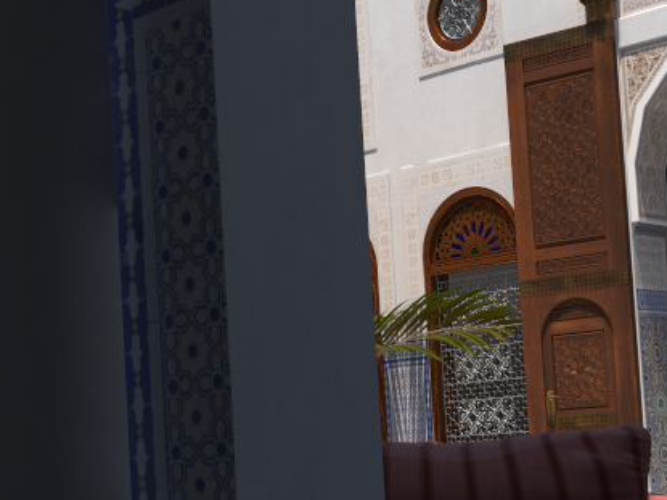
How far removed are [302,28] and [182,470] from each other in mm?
407

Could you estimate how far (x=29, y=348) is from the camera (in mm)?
1225

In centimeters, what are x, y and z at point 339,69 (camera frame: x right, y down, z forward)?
(1, -14, 109)

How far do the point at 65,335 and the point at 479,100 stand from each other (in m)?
5.87

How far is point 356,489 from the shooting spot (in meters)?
1.04

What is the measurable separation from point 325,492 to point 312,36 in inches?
13.4

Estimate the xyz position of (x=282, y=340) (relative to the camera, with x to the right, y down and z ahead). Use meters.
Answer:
(-0.04, 0.06, 1.01)

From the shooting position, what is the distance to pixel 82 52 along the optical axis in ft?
4.31

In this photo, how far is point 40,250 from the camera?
125 cm

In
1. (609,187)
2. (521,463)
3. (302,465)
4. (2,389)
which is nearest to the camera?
(302,465)

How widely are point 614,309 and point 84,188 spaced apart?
5.19 meters

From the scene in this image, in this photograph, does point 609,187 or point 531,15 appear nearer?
point 609,187

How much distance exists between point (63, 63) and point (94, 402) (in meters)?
0.31

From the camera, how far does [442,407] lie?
278 inches

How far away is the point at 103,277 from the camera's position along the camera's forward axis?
1.29 metres

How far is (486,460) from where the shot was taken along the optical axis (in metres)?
2.05

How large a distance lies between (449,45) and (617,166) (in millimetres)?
1267

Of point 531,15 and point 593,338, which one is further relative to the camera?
point 531,15

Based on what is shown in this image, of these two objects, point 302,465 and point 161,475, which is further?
point 161,475

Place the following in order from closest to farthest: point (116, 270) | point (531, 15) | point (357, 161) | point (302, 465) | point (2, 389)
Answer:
point (302, 465) → point (357, 161) → point (2, 389) → point (116, 270) → point (531, 15)

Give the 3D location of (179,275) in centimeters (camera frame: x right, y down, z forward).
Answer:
(-13, 2, 125)

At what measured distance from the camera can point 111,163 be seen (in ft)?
4.32

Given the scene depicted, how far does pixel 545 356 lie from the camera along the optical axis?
6481mm
